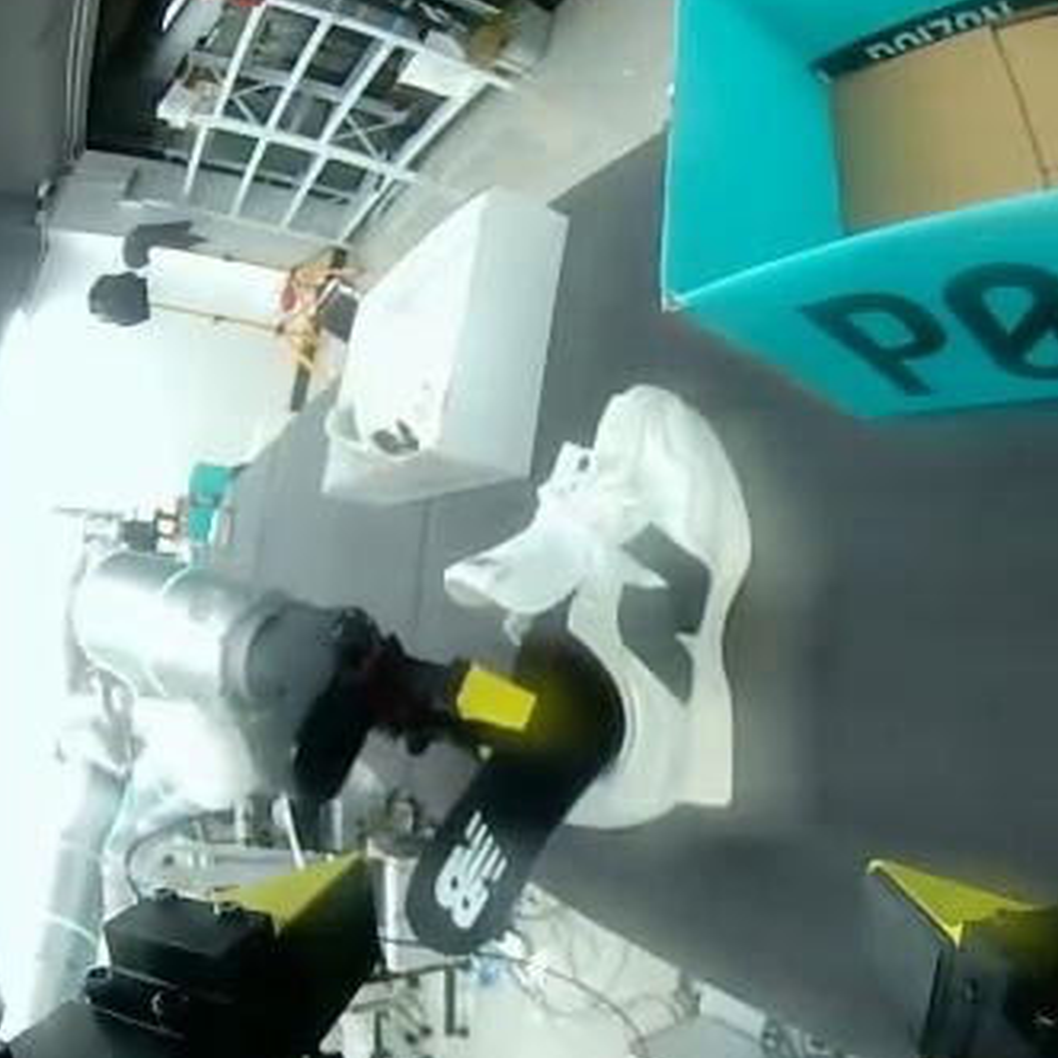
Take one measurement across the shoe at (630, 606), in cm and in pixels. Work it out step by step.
Physical size ≈ 23.9 cm
Opposite edges: (556, 464), (731, 798)
Size in the image = √((731 - 556)² + (798 - 464)²) = 377 px
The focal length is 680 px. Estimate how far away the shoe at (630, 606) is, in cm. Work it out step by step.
Depth = focal length · physical size / size in the image = 680 · 23.9 / 377 = 43.1 cm
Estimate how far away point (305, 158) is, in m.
3.69
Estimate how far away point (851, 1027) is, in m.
0.33
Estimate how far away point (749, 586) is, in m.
0.42
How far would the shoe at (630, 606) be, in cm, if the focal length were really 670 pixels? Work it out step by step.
Depth = focal length · physical size / size in the image = 670 · 23.9 / 377 = 42.5 cm
